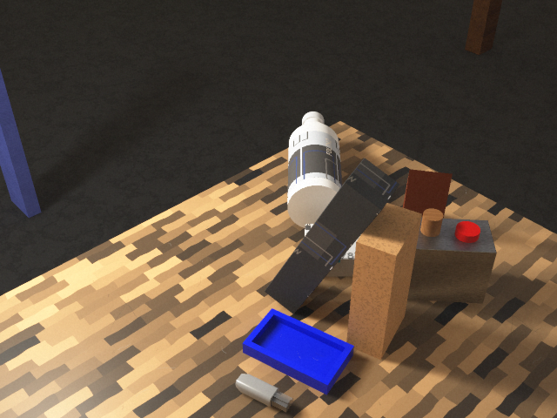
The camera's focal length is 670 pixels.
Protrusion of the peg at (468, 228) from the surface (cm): 0.8
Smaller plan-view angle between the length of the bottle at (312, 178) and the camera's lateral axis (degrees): 89
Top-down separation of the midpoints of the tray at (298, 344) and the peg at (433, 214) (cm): 16.6
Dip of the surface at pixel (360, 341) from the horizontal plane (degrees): 90
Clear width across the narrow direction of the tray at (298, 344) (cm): 4.0
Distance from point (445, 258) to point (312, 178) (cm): 17.8
